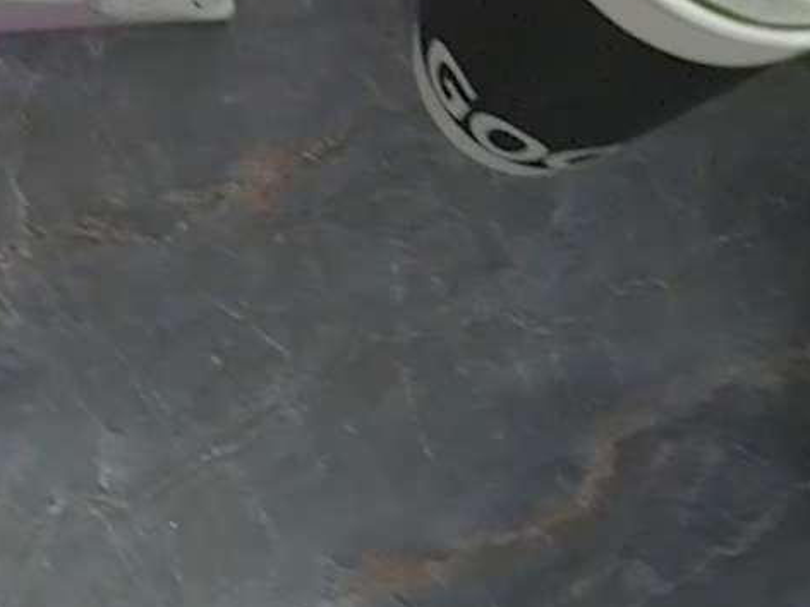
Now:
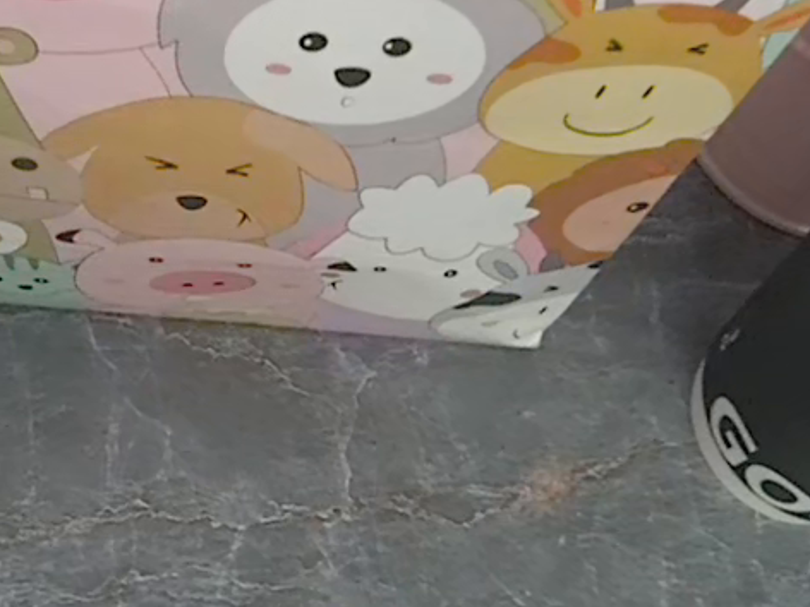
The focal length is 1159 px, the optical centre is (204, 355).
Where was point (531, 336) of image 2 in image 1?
[218, 4]
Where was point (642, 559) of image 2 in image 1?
[369, 243]
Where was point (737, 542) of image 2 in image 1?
[473, 207]
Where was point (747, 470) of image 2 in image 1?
[471, 122]
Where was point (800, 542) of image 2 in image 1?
[541, 195]
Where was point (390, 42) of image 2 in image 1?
out of view
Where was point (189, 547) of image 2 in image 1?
out of view
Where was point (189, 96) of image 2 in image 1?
out of view
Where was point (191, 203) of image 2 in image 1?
out of view
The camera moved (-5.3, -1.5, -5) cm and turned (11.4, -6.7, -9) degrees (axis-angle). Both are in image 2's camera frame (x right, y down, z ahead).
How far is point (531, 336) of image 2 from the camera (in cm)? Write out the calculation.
Same point in image 1: (218, 4)
Lens distortion: small, but non-square pixels can throw off triangulation
Estimated depth ≈ 35.5 cm
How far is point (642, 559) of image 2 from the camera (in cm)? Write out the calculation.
Same point in image 1: (369, 243)
Lens distortion: small, but non-square pixels can throw off triangulation
Estimated depth ≈ 34.3 cm
